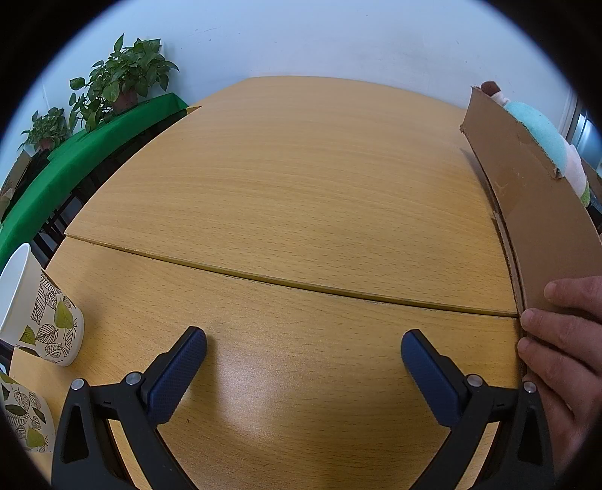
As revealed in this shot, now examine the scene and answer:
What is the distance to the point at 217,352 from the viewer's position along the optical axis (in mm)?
106

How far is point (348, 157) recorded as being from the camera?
21.8 centimetres

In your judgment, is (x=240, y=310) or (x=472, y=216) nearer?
(x=240, y=310)

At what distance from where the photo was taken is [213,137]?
25.8 centimetres

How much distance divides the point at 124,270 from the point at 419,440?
8.48 inches

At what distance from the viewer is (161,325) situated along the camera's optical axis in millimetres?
114

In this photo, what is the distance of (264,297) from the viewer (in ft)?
0.42

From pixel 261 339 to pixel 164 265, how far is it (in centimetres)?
8.7

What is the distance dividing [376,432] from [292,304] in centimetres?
8.1

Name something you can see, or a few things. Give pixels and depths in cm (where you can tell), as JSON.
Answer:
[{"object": "bare wooden table", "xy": [301, 196], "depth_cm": 17.7}, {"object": "cardboard box", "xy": [534, 210]}, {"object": "green-covered table", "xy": [94, 147]}]

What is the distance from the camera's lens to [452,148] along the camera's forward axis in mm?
265

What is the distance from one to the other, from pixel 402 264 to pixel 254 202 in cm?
11.7

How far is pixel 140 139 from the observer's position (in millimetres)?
592

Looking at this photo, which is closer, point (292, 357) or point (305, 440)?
point (305, 440)

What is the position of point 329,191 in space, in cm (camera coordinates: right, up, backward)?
(2.1, 5.6, -18.2)

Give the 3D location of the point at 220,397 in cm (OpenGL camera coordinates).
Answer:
(-4.0, -6.6, -9.3)

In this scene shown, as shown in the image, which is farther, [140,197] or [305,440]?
[140,197]

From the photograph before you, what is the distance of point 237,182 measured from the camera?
19.1 cm
